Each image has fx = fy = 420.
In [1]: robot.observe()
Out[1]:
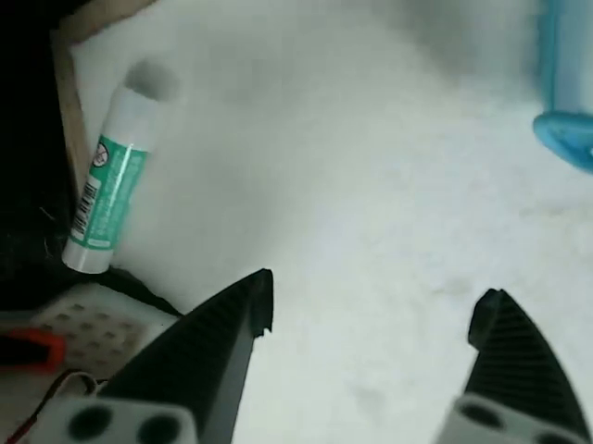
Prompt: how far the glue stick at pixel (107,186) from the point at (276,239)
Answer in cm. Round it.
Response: 8 centimeters

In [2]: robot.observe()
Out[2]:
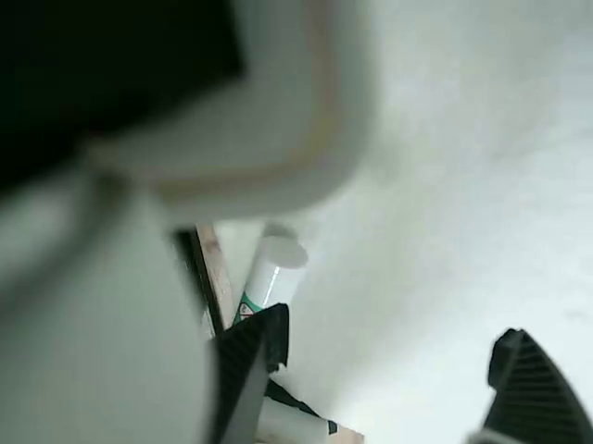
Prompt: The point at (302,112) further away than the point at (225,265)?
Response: no

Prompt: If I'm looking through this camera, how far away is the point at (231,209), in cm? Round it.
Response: 14 centimeters

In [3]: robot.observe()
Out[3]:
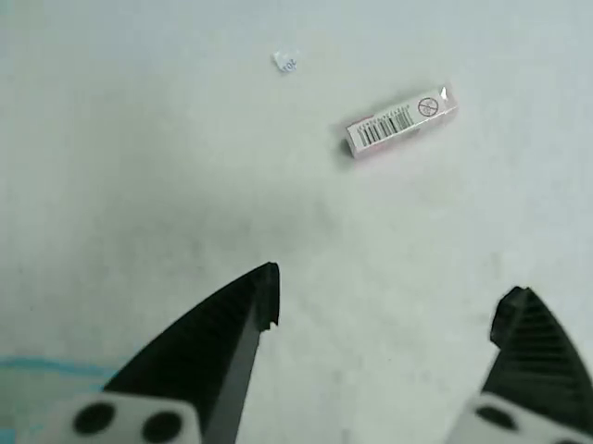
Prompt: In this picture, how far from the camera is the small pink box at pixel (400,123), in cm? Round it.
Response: 23 centimeters

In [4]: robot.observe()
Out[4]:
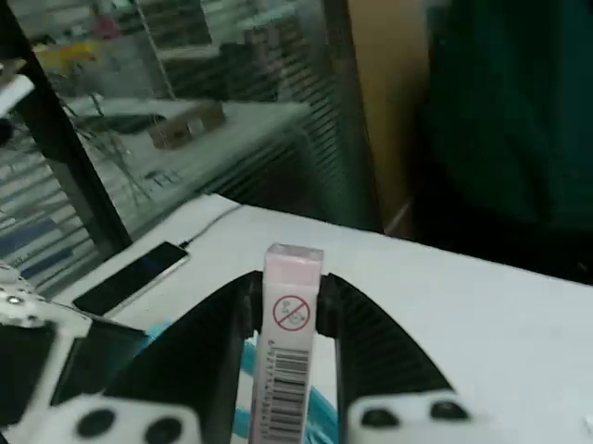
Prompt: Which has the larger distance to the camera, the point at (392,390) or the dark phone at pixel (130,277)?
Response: the dark phone at pixel (130,277)

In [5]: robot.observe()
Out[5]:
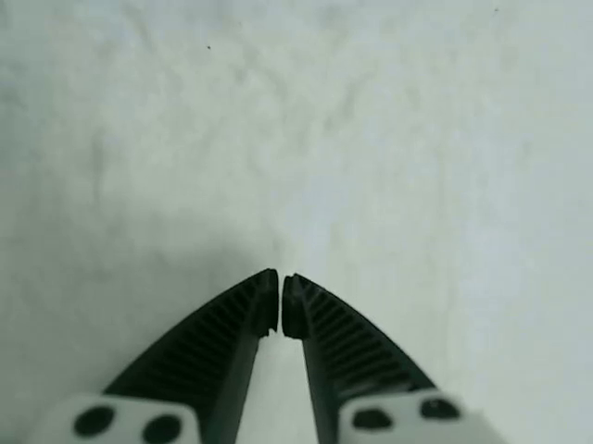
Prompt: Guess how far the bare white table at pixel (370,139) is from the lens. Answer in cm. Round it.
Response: 15 centimeters

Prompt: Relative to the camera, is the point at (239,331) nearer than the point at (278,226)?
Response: yes

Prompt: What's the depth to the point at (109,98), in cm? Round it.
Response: 14 centimeters

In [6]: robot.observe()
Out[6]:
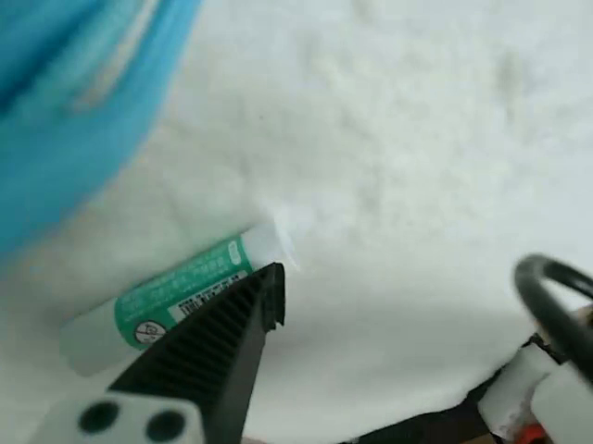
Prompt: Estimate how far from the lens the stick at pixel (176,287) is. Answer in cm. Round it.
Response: 14 centimeters

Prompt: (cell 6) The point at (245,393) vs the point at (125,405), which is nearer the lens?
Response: the point at (125,405)

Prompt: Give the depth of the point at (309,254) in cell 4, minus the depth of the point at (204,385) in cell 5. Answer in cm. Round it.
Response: 4 centimeters

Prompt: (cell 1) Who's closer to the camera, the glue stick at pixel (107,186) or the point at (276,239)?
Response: the glue stick at pixel (107,186)

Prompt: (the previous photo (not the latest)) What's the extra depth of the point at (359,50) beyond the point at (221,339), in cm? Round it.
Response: 6 centimeters

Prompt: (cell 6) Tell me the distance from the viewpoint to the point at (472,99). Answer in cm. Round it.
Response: 14 centimeters

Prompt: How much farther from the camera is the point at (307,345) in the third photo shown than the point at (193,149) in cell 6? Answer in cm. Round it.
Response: 10 centimeters

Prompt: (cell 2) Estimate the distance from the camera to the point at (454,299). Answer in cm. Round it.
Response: 18 centimeters

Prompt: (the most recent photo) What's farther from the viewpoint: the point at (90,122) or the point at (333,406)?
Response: the point at (333,406)

